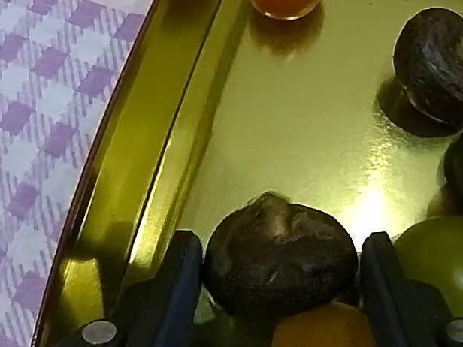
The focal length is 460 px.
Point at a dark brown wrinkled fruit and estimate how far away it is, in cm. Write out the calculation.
Position in the image: (281, 261)
Edge pixels: (213, 299), (339, 222)
Apparent span = √((339 - 213)² + (299 - 222)²) = 148 px
True span ≈ 3.7 cm
Distance from the camera = focal length × true span / apparent span = 460 × 3.7 / 148 = 11.5 cm
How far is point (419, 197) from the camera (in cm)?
14.7
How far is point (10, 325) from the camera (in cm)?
12.9
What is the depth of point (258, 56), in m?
0.168
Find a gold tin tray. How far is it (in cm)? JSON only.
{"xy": [164, 96], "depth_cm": 14.2}
